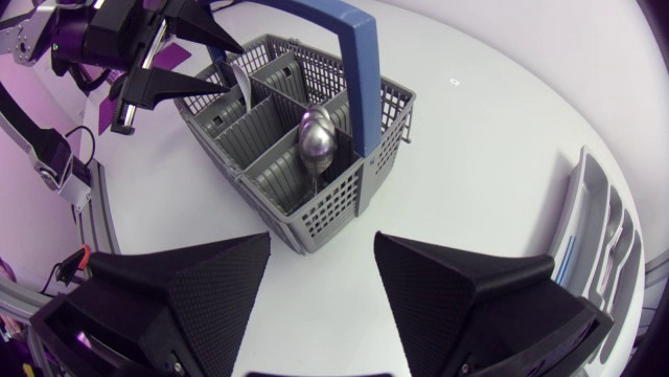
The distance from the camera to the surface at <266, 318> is 211 millimeters.
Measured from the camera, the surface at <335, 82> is 249 millimeters away.
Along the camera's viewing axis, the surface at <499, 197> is 249 millimeters out.
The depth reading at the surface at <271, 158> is 182 millimeters.
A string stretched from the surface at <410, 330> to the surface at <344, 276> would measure 159 millimeters.
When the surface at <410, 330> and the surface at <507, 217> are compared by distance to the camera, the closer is the surface at <410, 330>.
